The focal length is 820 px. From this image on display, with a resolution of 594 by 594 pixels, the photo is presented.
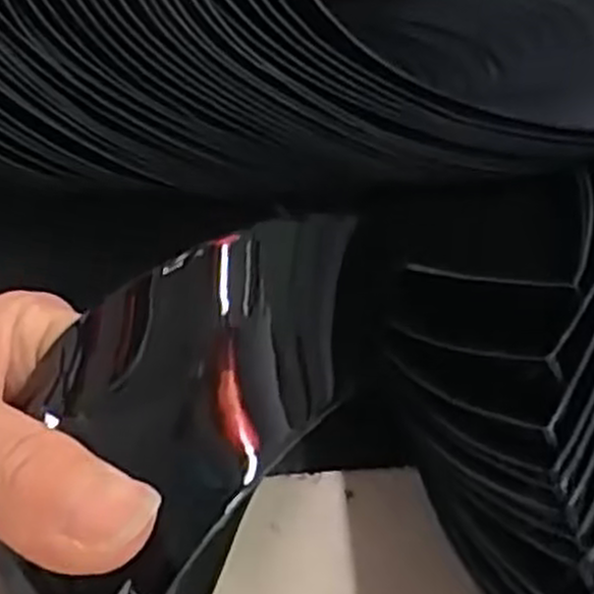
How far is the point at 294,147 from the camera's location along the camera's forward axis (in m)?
0.362

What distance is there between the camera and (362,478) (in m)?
0.360

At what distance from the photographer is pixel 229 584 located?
32.7 cm

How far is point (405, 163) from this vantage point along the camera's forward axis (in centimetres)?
36.4

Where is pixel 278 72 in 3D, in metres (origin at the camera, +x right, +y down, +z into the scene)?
(-0.009, -0.097, 0.343)

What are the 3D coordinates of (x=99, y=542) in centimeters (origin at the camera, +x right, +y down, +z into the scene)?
(-3.3, 3.9, 13.5)

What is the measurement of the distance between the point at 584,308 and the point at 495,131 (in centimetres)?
8.4

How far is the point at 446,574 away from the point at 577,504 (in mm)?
96

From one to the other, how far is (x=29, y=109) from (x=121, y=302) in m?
0.217

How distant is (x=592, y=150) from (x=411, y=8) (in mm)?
128

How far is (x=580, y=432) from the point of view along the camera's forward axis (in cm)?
27.6

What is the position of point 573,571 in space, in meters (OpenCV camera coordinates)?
(0.077, 0.077, 0.254)

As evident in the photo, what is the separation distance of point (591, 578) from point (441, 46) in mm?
272

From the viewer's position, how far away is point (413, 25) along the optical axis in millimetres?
422

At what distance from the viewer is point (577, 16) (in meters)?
0.397

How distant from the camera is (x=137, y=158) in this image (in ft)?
1.240

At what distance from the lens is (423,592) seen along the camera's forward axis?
0.338m
